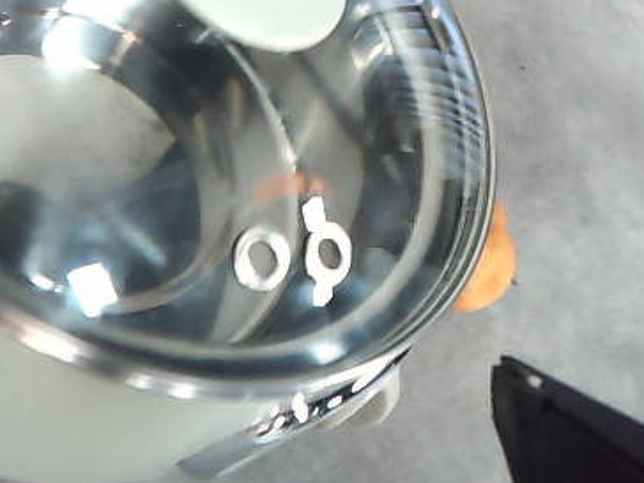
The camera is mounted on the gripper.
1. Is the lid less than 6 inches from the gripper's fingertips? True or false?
False.
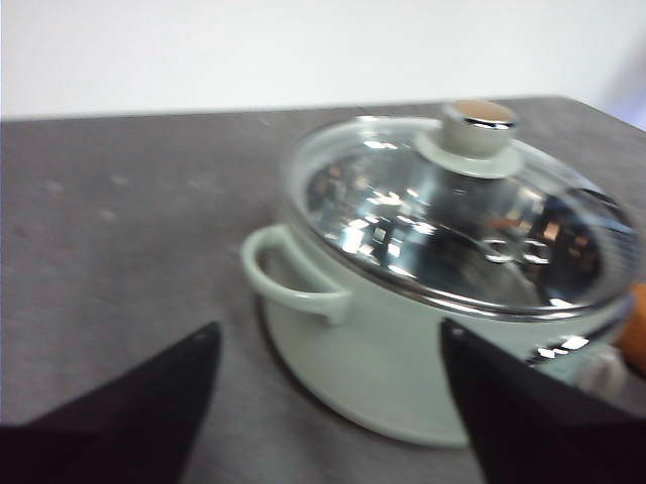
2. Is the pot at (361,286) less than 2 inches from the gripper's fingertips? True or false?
False.
